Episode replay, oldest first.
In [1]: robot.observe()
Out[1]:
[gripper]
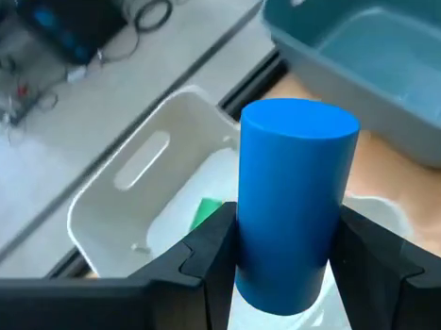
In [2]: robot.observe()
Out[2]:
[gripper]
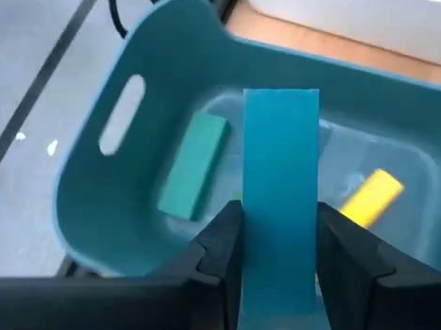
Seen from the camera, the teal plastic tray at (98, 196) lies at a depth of 16.8 cm.
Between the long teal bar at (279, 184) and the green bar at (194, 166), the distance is 12.0 cm.
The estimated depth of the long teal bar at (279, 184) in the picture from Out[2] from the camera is 9.1 cm.
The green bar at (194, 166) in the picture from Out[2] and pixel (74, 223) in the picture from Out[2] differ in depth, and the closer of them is pixel (74, 223) in the picture from Out[2].
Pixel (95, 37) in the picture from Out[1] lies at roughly 212.6 cm from the camera.
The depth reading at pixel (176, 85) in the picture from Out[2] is 20.0 cm.
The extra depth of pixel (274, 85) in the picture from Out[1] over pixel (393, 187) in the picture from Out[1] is 9.1 cm.
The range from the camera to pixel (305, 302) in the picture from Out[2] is 9.0 cm.
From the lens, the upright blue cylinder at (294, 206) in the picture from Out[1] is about 7.7 cm away.
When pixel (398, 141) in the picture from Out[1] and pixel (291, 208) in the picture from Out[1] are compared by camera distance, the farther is pixel (398, 141) in the picture from Out[1].
